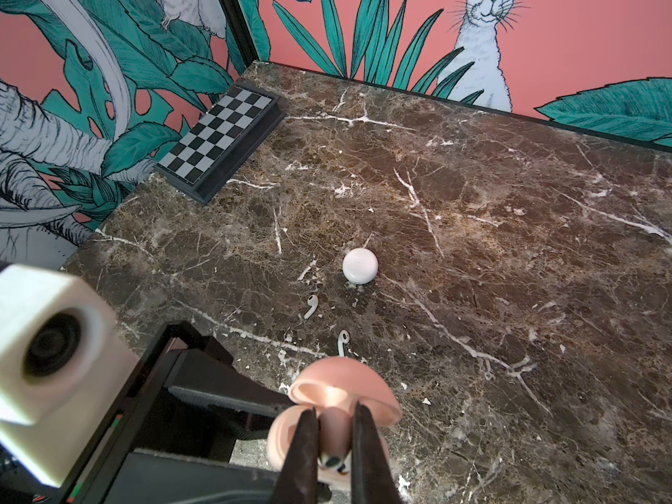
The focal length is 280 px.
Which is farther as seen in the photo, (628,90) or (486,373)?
(628,90)

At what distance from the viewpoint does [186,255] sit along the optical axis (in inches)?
18.59

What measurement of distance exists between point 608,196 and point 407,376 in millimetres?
361

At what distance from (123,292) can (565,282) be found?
2.122 ft

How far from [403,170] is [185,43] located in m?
0.54

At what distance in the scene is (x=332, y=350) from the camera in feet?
1.19

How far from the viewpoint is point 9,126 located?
43.2 centimetres

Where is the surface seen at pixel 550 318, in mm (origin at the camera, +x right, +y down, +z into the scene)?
(255, 75, 338)

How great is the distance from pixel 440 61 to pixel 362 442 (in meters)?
0.61

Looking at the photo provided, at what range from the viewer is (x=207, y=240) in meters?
0.48

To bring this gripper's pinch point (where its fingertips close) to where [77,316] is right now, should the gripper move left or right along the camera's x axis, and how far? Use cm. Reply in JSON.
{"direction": "left", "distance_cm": 8.1}

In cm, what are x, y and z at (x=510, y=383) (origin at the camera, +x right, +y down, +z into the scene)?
(19.5, 13.7, 31.4)

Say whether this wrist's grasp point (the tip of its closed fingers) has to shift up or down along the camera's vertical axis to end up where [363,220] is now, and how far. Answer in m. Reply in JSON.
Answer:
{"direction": "up", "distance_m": 0.098}

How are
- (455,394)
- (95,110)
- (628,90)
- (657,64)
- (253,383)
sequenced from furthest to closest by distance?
(95,110)
(628,90)
(657,64)
(455,394)
(253,383)

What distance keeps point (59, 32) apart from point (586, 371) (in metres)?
0.85

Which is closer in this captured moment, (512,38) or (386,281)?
(386,281)

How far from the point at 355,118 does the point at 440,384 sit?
1.496 ft

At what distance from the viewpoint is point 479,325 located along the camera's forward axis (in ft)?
1.14

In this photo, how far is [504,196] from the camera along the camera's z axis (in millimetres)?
422

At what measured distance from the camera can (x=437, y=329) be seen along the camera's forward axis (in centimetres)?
35.3

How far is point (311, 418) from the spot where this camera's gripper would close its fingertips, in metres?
0.01

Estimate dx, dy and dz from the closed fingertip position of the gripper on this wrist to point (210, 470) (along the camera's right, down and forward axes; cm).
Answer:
(-4.6, 2.6, 1.3)

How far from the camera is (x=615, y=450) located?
0.28 m

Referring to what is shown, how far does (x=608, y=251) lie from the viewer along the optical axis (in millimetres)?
362

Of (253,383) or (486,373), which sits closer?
(253,383)

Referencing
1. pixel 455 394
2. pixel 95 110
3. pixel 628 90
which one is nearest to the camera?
pixel 455 394

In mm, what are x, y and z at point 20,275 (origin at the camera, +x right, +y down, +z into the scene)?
(-92, 6, 80)
